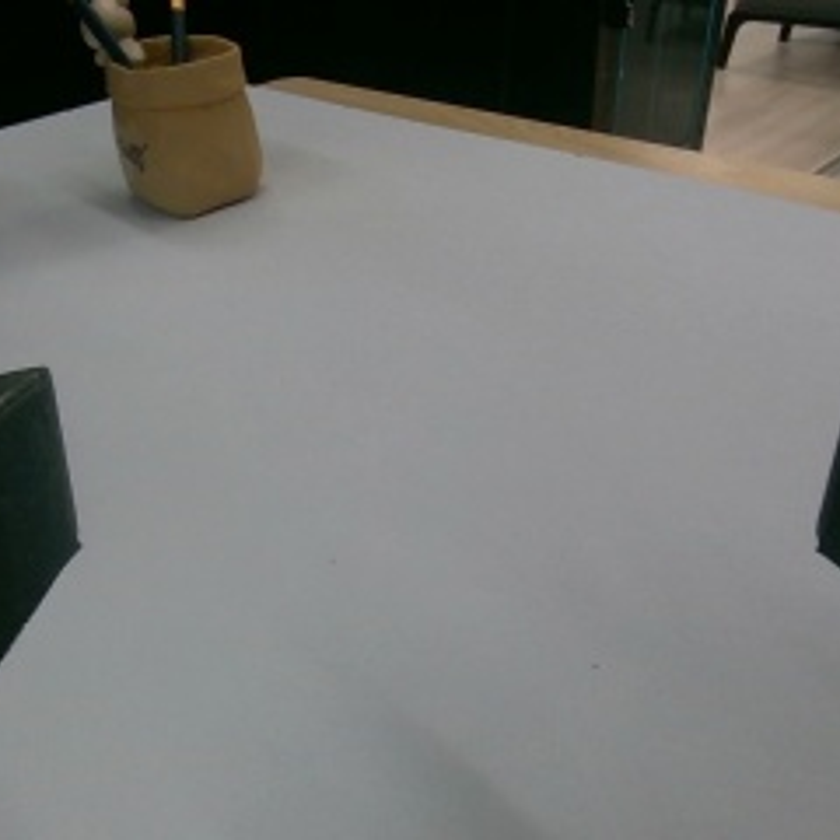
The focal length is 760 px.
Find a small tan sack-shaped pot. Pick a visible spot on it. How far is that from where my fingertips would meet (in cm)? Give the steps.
Where the fingertips would meet: pixel (464, 464), depth ≈ 11.2 cm
Small tan sack-shaped pot: pixel (180, 106), depth ≈ 37.6 cm
Ahead = object depth − fingertip depth = 37.6 − 11.2 = 26.4 cm
Right of the fingertips ≈ -12.0 cm
Down from the fingertips ≈ -16.2 cm
Distance = √(ahead² + right² + down²) = √(26.4² + (-12.0)² + (-16.2)²) = 33.2 cm
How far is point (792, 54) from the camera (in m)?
3.277
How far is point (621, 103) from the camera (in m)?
1.616
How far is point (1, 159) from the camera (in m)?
0.523
